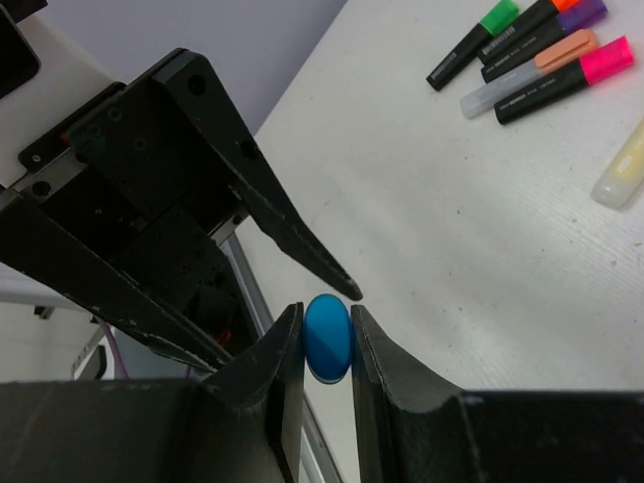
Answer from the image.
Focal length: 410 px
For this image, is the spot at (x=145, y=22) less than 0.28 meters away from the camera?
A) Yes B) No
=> B
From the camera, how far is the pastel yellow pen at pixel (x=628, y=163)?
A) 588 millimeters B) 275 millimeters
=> B
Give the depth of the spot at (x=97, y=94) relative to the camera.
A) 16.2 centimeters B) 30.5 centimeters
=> A
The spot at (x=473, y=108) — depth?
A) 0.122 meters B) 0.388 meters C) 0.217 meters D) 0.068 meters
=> B
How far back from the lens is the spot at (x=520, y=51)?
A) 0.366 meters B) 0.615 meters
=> A
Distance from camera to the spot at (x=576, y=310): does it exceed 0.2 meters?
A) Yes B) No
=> A
